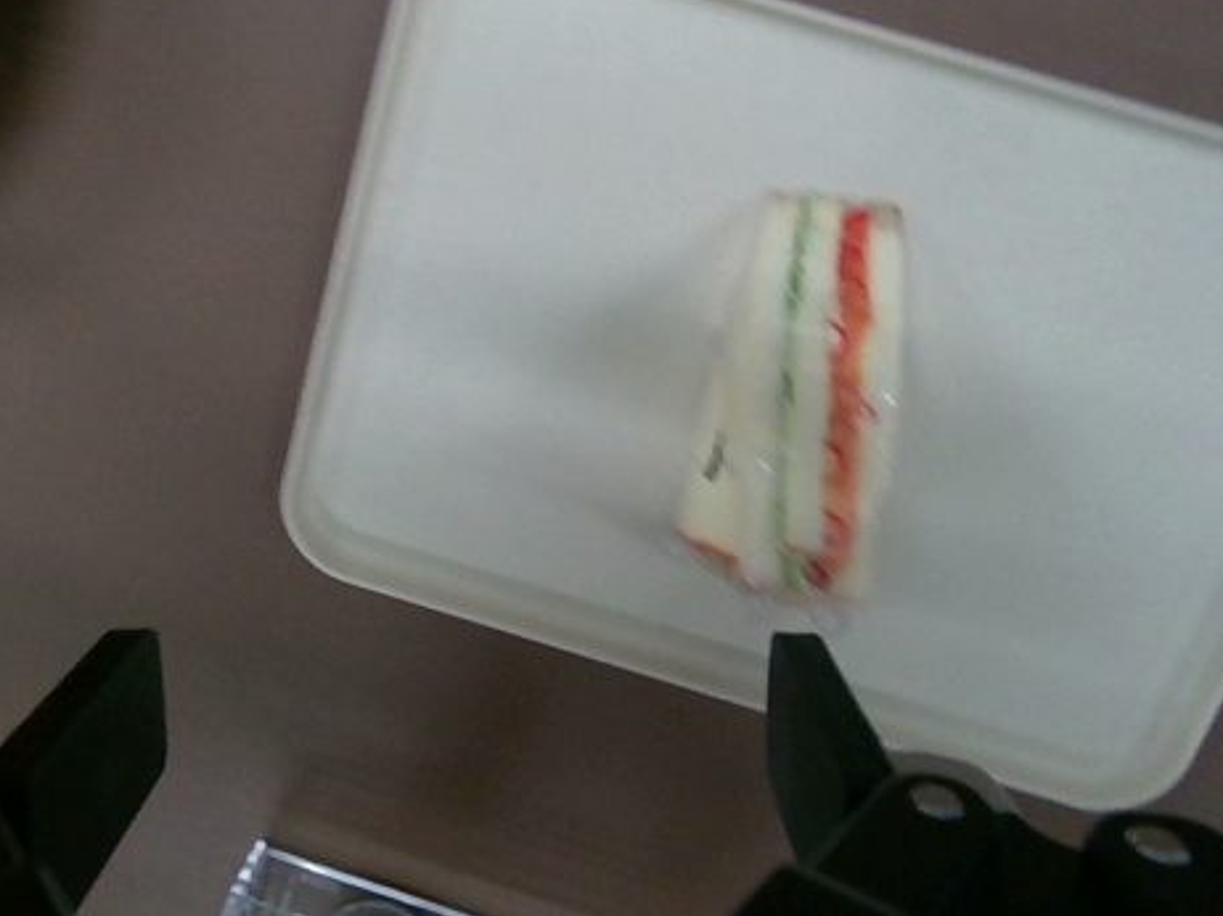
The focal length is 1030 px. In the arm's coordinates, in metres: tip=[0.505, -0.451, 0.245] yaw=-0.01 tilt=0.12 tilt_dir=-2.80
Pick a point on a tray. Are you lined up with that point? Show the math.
Tray: at (1152, 289)
Where the gripper would land: (584, 323)
Offset right in the image ≈ 0.206 m
Offset up in the image ≈ 0.016 m
Image right, in the arm's axes = (cos(yaw), sin(yaw)) = (cos(-0.01), sin(-0.01)) = (1.000, -0.010)
Image up, in the arm's axes = (-sin(yaw), cos(yaw)) = (0.010, 1.000)
Move = offset right × image right + offset up × image up = 0.206 × (1.000, -0.010) + 0.016 × (0.010, 1.000) = (0.206, 0.014) m
Goal = tip + move = (0.505, -0.451) + (0.206, 0.014) = (0.711, -0.437) m
Distance to move = √(0.206² + 0.014²) = 0.206 m
Lined up (within 0.02 m)? 0.206 ≥ 0.02, so no
